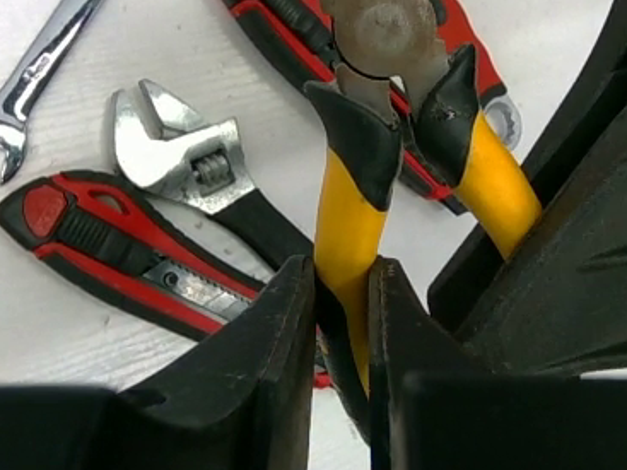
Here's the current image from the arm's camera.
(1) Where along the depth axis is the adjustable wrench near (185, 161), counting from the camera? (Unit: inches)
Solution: approximately 10.2 in
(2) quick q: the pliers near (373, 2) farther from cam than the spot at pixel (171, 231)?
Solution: no
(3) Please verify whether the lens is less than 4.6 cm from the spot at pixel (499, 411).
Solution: yes
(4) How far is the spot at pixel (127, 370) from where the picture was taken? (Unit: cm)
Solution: approximately 26.0 cm
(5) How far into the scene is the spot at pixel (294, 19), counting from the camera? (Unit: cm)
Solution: approximately 27.3 cm
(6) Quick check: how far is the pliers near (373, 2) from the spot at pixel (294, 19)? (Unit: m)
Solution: approximately 0.165 m
